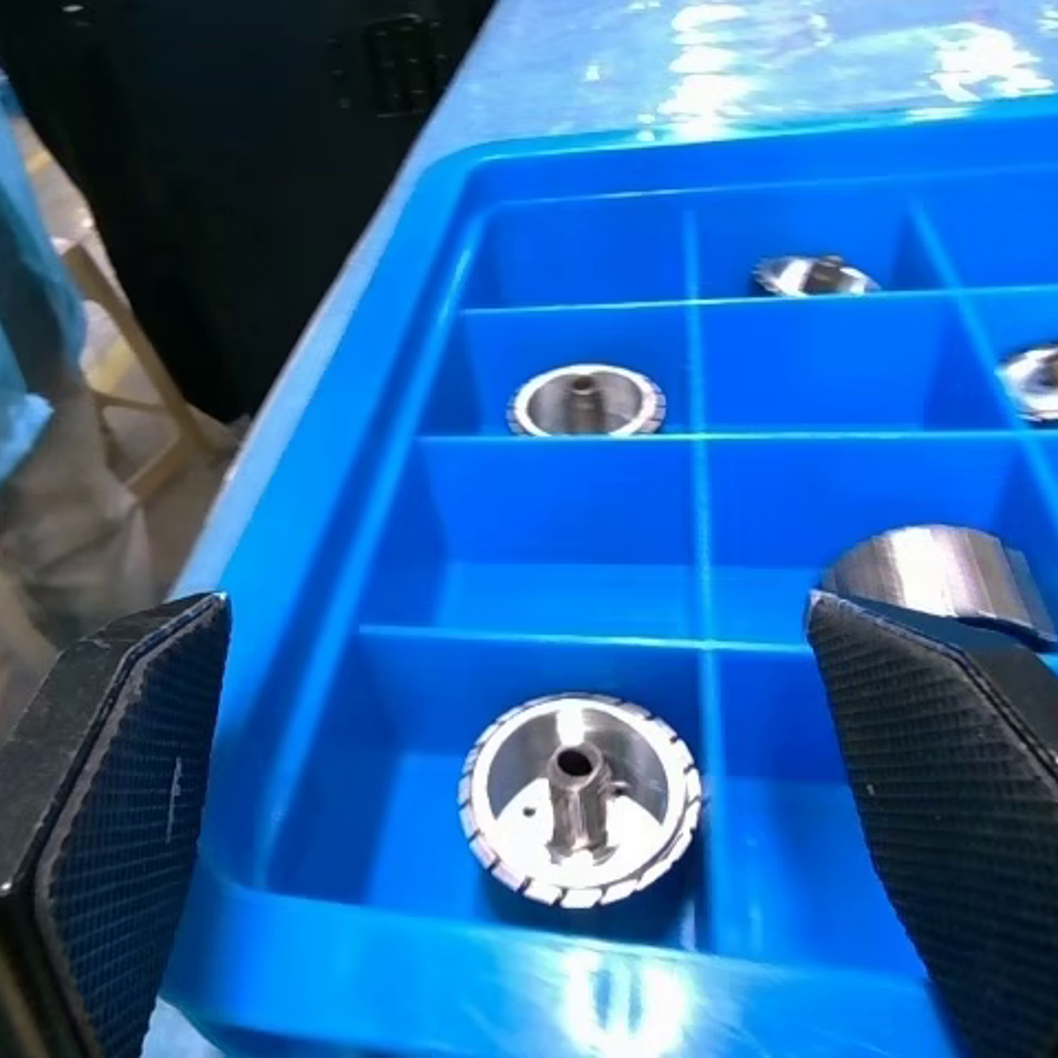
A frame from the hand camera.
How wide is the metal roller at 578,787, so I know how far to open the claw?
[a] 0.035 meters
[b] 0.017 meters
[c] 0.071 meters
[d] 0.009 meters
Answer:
[a] 0.035 meters
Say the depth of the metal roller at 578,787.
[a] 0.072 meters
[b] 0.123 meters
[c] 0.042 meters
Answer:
[b] 0.123 meters
